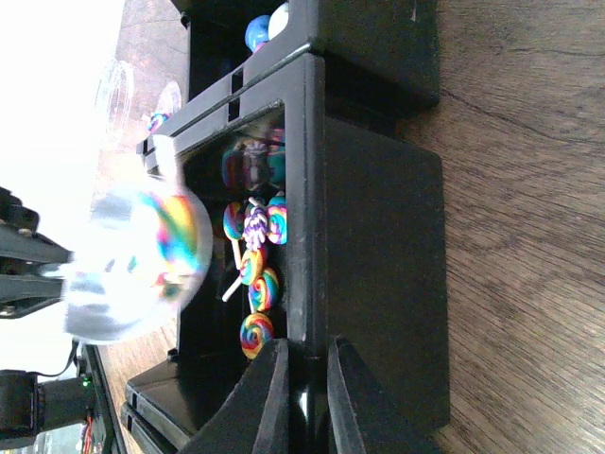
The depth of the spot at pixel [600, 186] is 11cm.
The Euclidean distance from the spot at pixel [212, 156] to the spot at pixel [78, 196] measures 68cm.
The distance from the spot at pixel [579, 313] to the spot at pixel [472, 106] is 8cm.
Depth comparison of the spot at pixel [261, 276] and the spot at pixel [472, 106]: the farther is the spot at pixel [261, 276].
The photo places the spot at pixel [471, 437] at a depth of 13cm.
